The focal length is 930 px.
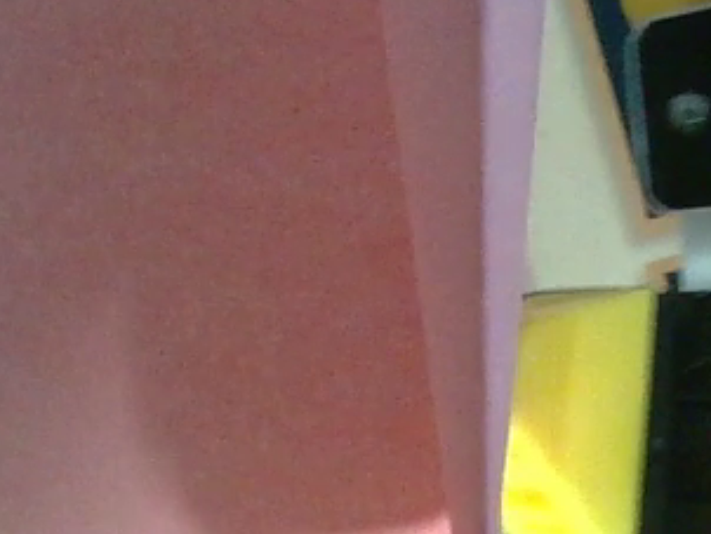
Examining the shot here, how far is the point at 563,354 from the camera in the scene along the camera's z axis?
0.142 meters

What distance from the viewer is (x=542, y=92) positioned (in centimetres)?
70.6

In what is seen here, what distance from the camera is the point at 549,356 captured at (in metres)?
0.142

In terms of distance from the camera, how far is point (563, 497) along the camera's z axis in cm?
14.2

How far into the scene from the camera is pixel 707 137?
19.6cm

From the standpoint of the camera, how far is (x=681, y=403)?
186mm

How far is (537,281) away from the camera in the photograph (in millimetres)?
712

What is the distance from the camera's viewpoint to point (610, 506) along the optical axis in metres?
0.154

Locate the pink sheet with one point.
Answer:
(81, 285)
